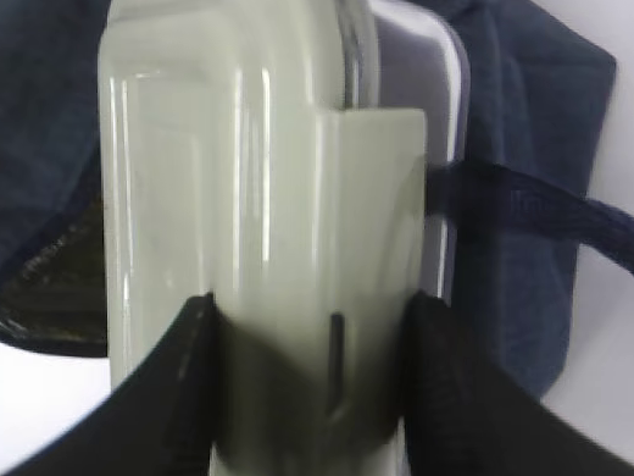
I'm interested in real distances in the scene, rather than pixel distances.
How far off is point (70,337) from point (606,121)?
=> They're about 239 millimetres apart.
does point (606,121) sit closer to the lens than point (362,403) does
Write 1 for yes and 0 for no.
=> 0
Compute the depth of point (178,55) in camera coordinates.
=> 121 millimetres from the camera.
